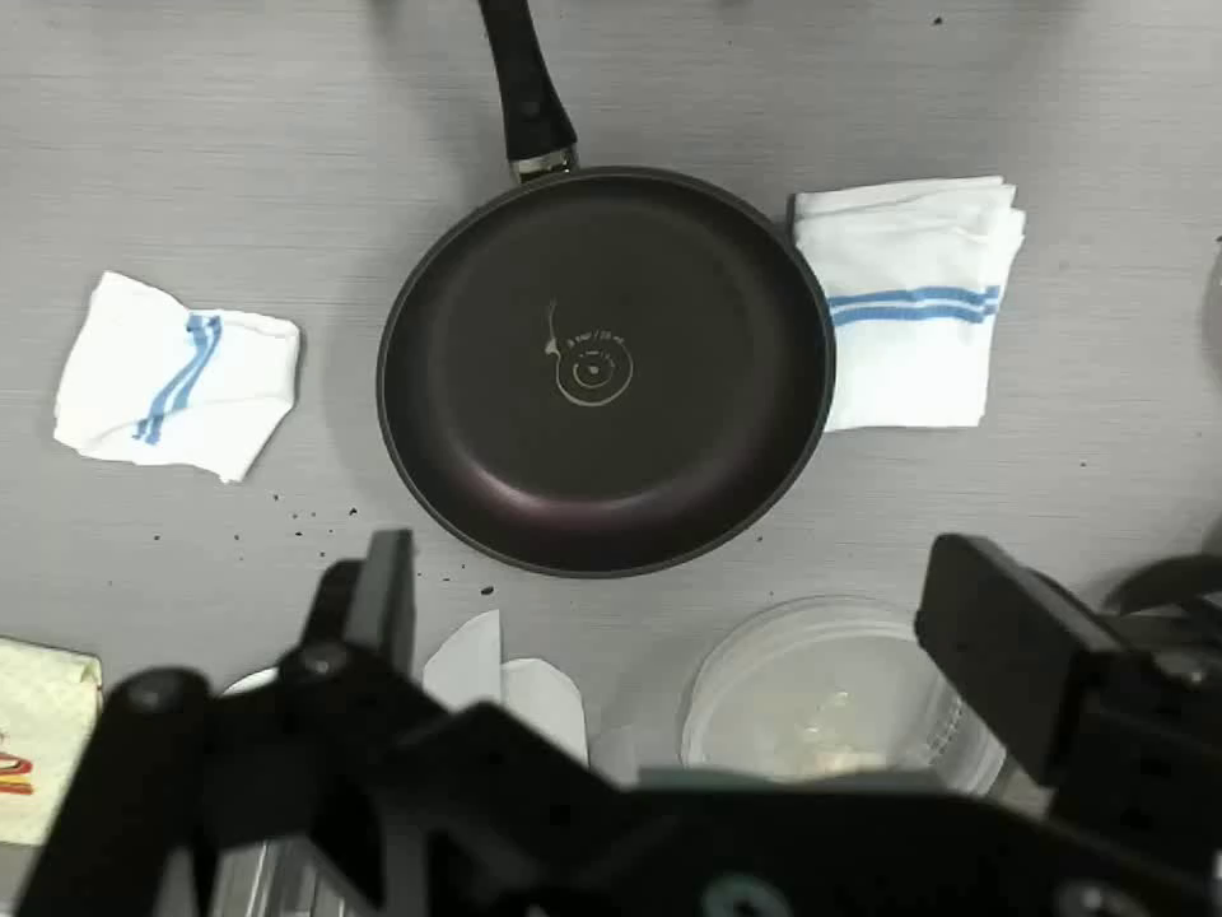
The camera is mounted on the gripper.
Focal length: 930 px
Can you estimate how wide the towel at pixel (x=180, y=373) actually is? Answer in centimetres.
16.5 cm.
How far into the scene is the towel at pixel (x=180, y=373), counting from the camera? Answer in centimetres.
70.6 cm.
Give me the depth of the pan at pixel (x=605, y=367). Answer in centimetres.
68.4 cm.
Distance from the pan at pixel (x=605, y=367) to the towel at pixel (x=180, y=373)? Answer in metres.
0.319 m.
